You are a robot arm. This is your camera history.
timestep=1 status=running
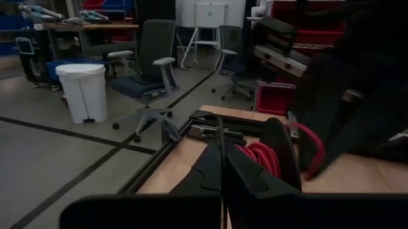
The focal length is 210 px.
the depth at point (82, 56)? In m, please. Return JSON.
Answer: {"answer_m": 3.01}
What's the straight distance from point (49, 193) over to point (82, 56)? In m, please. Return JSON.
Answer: {"answer_m": 2.29}
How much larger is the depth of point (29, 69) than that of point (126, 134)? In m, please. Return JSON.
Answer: {"answer_m": 1.07}
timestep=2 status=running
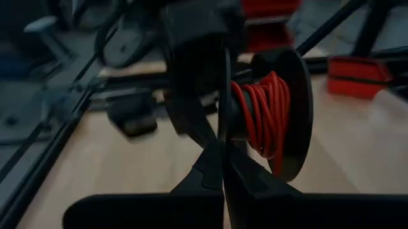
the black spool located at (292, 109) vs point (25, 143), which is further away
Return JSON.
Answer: {"answer": "point (25, 143)"}
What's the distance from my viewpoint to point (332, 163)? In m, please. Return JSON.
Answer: {"answer_m": 0.33}
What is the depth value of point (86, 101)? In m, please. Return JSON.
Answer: {"answer_m": 0.49}
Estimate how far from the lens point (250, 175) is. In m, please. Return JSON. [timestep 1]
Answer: {"answer_m": 0.07}
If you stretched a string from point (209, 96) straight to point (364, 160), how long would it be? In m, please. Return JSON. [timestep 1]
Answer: {"answer_m": 2.72}
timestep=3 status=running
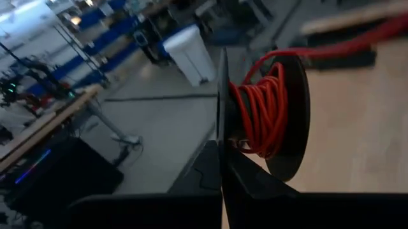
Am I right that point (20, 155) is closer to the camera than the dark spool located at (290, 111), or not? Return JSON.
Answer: {"answer": false}
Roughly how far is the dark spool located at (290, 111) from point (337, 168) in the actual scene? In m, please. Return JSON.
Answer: {"answer_m": 0.22}
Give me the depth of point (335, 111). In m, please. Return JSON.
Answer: {"answer_m": 0.34}
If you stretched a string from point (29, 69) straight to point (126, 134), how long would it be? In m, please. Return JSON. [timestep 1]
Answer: {"answer_m": 2.39}
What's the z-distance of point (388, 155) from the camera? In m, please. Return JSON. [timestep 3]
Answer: {"answer_m": 0.25}
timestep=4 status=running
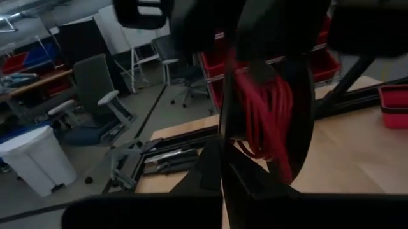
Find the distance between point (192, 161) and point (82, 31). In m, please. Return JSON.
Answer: {"answer_m": 4.56}
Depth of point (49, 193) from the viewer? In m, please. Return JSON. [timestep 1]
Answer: {"answer_m": 1.36}
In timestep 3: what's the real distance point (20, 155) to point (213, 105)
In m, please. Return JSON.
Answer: {"answer_m": 1.68}
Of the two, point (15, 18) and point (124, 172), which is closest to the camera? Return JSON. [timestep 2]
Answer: {"answer": "point (124, 172)"}
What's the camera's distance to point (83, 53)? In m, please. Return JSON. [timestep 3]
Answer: {"answer_m": 4.54}
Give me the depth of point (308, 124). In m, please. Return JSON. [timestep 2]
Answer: {"answer_m": 0.10}
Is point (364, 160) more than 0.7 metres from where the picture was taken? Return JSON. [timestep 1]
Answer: {"answer": false}
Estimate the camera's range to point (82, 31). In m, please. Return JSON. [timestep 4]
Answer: {"answer_m": 3.99}
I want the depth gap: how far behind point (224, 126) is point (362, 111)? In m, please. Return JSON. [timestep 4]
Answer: {"answer_m": 0.41}
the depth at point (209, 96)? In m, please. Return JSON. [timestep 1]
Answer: {"answer_m": 3.17}
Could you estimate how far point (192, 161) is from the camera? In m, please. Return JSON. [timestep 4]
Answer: {"answer_m": 0.52}
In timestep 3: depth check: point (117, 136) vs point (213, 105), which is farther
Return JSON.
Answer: {"answer": "point (117, 136)"}
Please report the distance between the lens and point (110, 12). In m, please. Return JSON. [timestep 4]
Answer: {"answer_m": 4.28}
